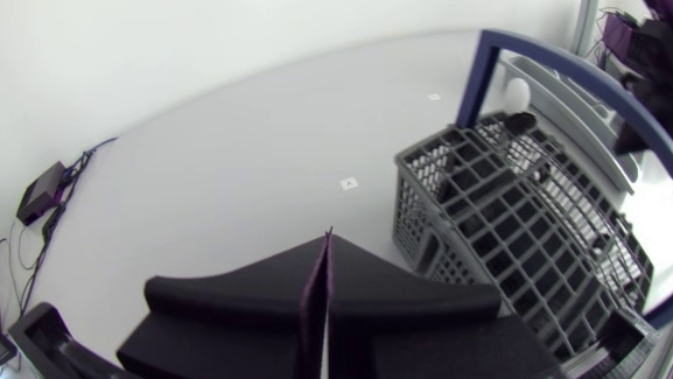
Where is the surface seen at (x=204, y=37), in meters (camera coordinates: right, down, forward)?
(-0.278, -0.314, 0.438)

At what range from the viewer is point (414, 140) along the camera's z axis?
0.357m

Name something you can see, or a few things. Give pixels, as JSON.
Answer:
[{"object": "basket", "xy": [532, 238]}, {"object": "small black box", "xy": [43, 190]}]

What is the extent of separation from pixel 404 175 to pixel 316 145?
221mm

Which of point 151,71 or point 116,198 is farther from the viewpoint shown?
point 151,71

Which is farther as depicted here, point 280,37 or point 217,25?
point 280,37

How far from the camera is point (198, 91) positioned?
52.2 centimetres

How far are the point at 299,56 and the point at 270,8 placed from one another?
13.9cm

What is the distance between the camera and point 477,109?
0.585 feet

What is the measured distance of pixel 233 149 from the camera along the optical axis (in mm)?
390

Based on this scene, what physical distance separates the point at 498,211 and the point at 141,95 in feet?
2.219

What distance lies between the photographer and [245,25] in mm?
455

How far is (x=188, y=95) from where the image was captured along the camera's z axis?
1.697 ft

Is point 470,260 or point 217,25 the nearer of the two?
point 470,260

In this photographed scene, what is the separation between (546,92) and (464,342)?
47.9 centimetres

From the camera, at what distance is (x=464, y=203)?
15.3cm

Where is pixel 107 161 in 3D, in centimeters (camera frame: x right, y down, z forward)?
(-52.2, -5.3, 43.4)

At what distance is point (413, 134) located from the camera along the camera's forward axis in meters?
0.365
